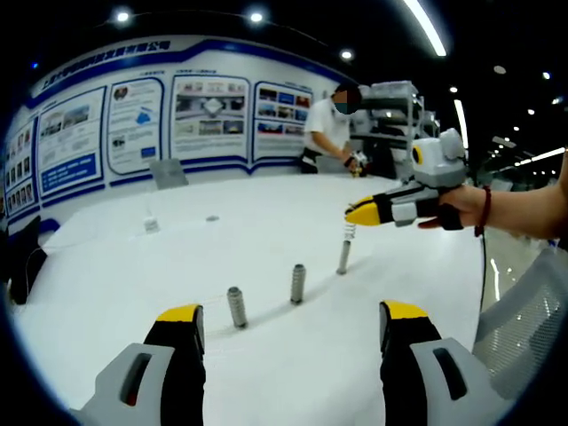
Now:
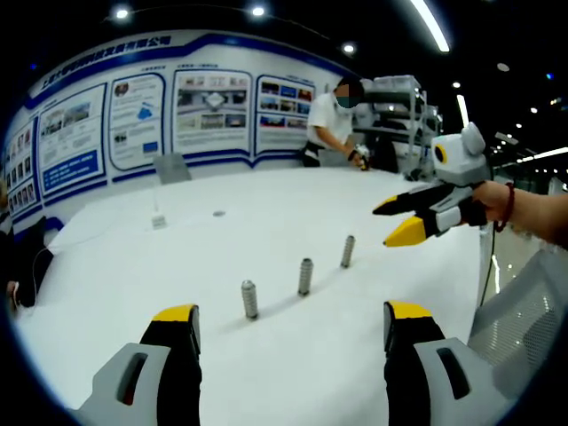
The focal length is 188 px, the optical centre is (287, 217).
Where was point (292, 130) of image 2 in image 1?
[290, 136]
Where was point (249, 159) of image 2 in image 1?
[247, 165]
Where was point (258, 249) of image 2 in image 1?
[251, 255]
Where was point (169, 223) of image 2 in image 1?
[161, 227]
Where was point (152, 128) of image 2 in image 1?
[150, 133]
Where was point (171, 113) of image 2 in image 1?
[169, 118]
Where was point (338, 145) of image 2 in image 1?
[335, 152]
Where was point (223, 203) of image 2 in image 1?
[217, 209]
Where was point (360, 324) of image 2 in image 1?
[357, 333]
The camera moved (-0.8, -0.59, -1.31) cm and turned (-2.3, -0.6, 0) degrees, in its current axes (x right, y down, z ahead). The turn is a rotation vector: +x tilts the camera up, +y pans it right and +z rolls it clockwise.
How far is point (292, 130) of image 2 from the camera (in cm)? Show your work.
In image 1: (290, 136)
Lens distortion: too large to triangulate
Estimated depth ~ 245.8 cm
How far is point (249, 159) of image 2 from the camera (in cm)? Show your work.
In image 1: (247, 165)
Lens distortion: small
Without the rotation = (247, 165) rotated by (2.3, 0.6, 0) degrees = (249, 157)
Shift in y = 157 - 159 = -2 px, too small to triangulate
Estimated depth ~ 229.2 cm
